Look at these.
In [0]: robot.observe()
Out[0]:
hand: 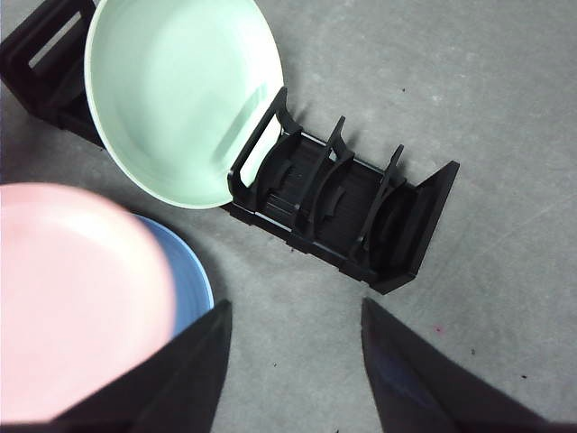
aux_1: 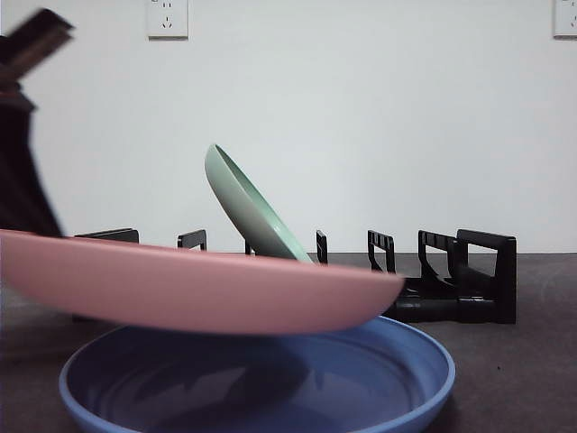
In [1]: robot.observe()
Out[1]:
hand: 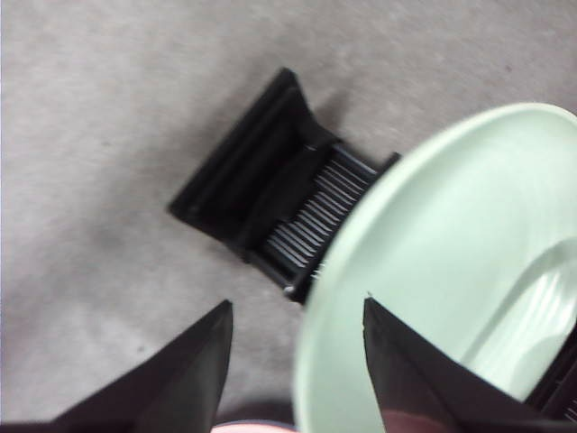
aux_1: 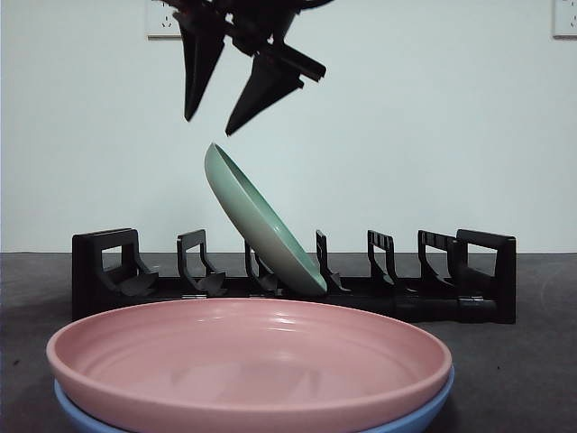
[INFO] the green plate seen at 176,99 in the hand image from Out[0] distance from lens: 35.1 centimeters.
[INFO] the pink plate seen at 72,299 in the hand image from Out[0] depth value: 29.1 centimeters.
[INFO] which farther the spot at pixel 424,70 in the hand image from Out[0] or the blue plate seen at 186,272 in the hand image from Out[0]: The spot at pixel 424,70 in the hand image from Out[0].
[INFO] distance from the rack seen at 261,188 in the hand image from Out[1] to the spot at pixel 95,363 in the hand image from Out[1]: 18.7 centimeters.
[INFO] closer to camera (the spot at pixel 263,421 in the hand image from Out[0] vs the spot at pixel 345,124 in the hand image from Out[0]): The spot at pixel 263,421 in the hand image from Out[0].
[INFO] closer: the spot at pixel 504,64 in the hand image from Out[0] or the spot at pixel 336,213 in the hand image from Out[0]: The spot at pixel 336,213 in the hand image from Out[0].
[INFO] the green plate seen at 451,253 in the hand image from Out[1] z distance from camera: 20.2 centimeters.
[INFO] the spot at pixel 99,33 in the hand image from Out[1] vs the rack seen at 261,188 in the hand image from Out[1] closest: The rack seen at 261,188 in the hand image from Out[1].
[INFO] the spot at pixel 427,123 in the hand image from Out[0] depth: 47.0 centimeters.
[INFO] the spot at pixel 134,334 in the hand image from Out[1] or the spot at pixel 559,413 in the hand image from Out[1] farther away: The spot at pixel 134,334 in the hand image from Out[1].
